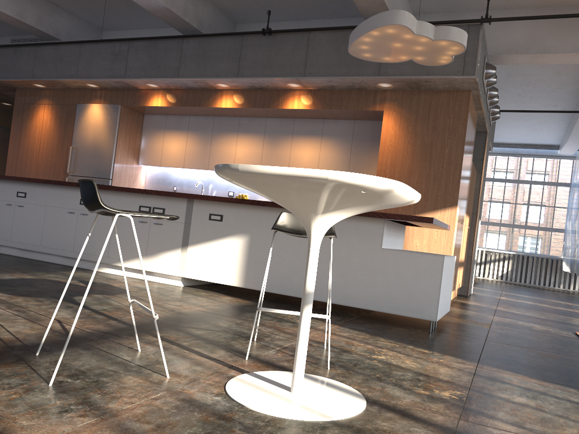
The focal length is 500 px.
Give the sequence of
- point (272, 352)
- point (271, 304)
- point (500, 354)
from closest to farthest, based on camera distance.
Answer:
point (272, 352), point (500, 354), point (271, 304)

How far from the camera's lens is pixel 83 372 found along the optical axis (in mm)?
2156

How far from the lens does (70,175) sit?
861cm

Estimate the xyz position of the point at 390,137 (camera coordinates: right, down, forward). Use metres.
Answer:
(1.04, -1.18, 6.55)

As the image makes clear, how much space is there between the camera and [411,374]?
279cm

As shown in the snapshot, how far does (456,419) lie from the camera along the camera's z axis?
2.13 meters

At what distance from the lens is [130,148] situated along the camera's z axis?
8584 millimetres

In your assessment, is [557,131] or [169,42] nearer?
[169,42]

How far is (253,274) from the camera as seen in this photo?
190 inches

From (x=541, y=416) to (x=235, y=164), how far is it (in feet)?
5.92

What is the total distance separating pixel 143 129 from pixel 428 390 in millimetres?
7642

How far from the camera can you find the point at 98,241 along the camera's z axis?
558 cm

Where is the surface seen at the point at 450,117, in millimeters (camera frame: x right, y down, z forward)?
(1753, -1380, 6271)

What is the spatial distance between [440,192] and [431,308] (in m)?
2.45

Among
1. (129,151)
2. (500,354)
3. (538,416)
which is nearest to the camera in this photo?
(538,416)

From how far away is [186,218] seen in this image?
16.9ft

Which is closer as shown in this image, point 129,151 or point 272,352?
point 272,352

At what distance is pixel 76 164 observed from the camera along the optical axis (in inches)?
336

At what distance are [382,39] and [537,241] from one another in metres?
11.3

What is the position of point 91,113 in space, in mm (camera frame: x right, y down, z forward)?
(-3696, -1935, 8448)

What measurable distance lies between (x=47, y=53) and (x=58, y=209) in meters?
3.93

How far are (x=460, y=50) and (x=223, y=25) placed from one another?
4.39 metres
